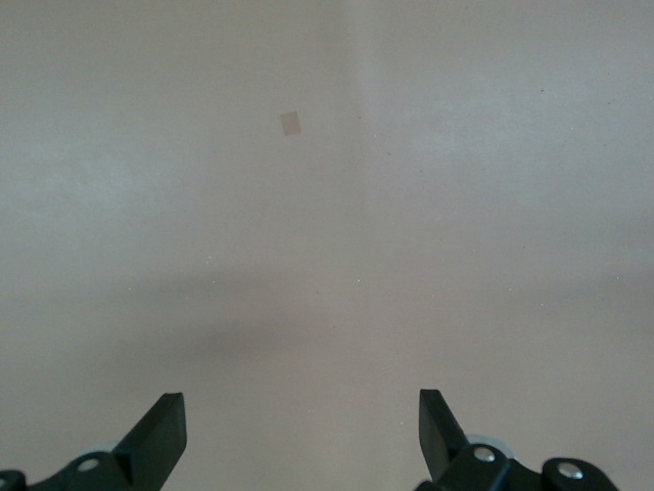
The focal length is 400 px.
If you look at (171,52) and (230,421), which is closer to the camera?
(171,52)

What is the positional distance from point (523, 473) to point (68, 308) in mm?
662

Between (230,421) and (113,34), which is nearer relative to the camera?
(113,34)

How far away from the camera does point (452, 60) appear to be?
530 mm

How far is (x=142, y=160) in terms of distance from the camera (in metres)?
0.558

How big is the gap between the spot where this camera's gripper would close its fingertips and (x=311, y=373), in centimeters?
45.3

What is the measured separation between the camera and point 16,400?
24.23 inches

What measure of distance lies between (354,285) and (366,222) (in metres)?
0.094

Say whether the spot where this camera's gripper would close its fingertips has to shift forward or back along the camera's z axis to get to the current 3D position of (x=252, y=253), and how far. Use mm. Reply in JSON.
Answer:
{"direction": "forward", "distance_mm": 410}

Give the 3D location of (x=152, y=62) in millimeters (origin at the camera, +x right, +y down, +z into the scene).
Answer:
(-243, -256, 538)

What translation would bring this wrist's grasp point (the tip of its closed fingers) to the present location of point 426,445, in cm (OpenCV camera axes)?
(4.4, 0.5, -2.8)

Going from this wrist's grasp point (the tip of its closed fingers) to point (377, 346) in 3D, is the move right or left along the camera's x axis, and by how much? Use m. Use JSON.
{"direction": "right", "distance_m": 0.081}

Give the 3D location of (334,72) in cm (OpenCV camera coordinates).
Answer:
(0.6, -24.1, 53.5)

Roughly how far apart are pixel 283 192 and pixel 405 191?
0.171m

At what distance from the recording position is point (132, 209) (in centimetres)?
56.9

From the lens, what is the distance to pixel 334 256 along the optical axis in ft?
1.877

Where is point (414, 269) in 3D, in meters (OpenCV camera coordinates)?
(0.122, 0.028, 0.573)

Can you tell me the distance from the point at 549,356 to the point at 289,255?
41.5 centimetres

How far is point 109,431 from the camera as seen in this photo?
62.0cm

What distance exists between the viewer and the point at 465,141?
545mm

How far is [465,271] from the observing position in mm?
571

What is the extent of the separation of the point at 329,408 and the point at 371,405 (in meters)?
0.064

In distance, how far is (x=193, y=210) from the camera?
567mm

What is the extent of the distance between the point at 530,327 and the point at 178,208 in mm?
543
